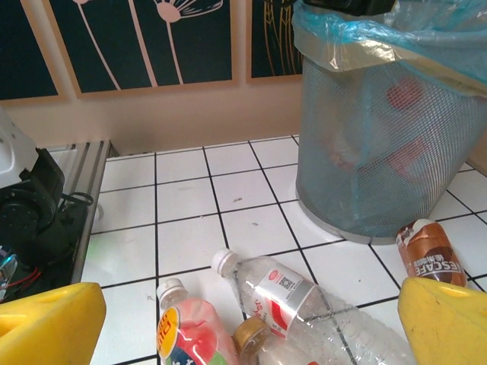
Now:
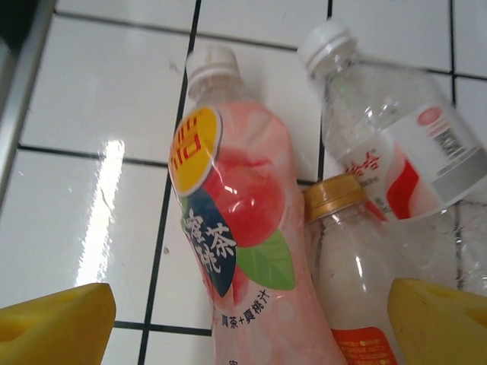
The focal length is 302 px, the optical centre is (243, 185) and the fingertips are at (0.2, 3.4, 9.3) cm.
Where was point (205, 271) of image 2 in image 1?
out of view
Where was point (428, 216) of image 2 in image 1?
[293, 321]
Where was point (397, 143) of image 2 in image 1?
[264, 292]
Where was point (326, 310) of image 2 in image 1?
out of view
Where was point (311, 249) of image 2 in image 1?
out of view
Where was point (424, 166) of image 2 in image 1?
[279, 297]
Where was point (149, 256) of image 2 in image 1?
out of view
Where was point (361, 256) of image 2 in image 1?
[281, 361]
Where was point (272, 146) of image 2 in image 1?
[205, 314]
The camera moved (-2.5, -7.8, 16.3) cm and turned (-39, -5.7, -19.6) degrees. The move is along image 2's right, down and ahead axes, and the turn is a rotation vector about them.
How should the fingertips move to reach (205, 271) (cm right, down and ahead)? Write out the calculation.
Same point in image 1: out of view, so can't triangulate
Depth by eye: about 14.7 cm
Right of the camera = (x - centre x) * depth / focal length = (205 - 243) * 14.7 / 302 = -1.8 cm
Down from the camera = (y - centre y) * depth / focal length = (271 - 185) * 14.7 / 302 = 4.2 cm
From the fingertips = (right, down, depth) - fingertips = (-1.8, 4.2, 14.7) - (0.2, 3.4, 9.3) = (-2.0, 0.8, 5.4) cm
Between the fingers? no
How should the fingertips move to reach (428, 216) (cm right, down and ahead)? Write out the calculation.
Same point in image 1: (293, 321)
Lens distortion: small
Corrected for the turn = (293, 321) rotated by (39, 5.7, 19.6) degrees = (309, 123)
Parallax in x = 309 - 428 = -119 px
Pixels from centre = 309 - 243 = 66 px
Depth = (focal length * move right - pixels from centre * move ahead) / parallax = (302 * (-2.5) - 66 * 16.3) / (-119) = (-755 - 1075.8) / (-119) = -1830.8 / (-119) = 15.4 cm
Right of the camera = (x - centre x) * depth / focal length = (428 - 243) * 15.4 / 302 = 9.4 cm
Down from the camera = (y - centre y) * depth / focal length = (216 - 185) * 15.4 / 302 = 1.6 cm
From the fingertips = (right, down, depth) - fingertips = (9.4, 1.6, 15.4) - (0.2, 3.4, 9.3) = (9.2, -1.8, 6.1) cm
Between the fingers? no
